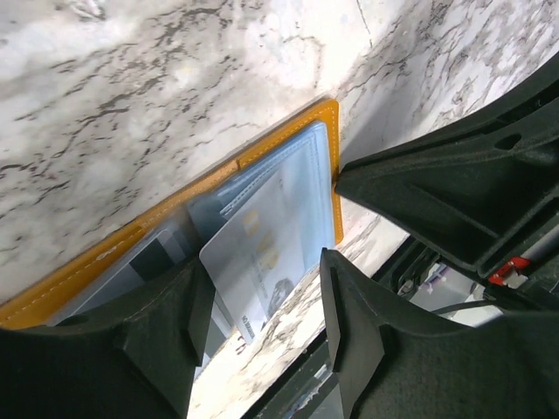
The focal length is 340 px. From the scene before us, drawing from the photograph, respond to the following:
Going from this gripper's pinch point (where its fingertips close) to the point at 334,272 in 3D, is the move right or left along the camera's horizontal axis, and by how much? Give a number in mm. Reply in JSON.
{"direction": "right", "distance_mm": 26}

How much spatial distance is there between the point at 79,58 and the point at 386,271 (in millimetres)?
324

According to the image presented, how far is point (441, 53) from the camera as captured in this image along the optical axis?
0.213 meters

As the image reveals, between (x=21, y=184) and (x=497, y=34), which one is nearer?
(x=21, y=184)

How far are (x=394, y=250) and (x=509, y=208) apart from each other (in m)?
0.178

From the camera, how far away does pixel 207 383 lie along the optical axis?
8.23 inches

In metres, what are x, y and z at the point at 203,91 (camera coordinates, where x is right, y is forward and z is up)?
(-0.027, 0.116, 0.042)

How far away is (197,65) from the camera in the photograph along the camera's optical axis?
0.363 feet

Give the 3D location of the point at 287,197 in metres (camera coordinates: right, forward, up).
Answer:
(0.002, 0.160, 0.007)

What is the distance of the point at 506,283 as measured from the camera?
16.3 cm

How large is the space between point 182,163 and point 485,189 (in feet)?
0.433

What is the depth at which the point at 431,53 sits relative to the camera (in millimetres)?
205

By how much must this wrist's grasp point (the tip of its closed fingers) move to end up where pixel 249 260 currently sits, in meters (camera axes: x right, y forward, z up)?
(-0.008, 0.003, -0.002)

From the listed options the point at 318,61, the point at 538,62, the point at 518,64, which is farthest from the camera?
the point at 538,62

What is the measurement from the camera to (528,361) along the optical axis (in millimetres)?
32

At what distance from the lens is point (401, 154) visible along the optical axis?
174 millimetres

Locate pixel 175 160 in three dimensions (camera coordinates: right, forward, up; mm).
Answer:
(-38, 121, 19)

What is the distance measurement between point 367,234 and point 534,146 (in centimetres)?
15.0

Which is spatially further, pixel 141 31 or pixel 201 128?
pixel 201 128

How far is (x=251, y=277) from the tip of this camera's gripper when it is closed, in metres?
0.017

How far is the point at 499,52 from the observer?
0.905 ft

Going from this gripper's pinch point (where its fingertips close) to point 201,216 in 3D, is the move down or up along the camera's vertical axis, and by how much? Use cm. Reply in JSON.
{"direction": "up", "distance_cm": 1.8}

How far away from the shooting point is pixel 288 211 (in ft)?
0.539

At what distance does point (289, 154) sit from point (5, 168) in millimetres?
98

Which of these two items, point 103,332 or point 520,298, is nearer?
point 103,332

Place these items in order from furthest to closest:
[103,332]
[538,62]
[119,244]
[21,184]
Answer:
[538,62] > [119,244] > [21,184] > [103,332]

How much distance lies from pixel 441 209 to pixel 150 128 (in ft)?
0.446
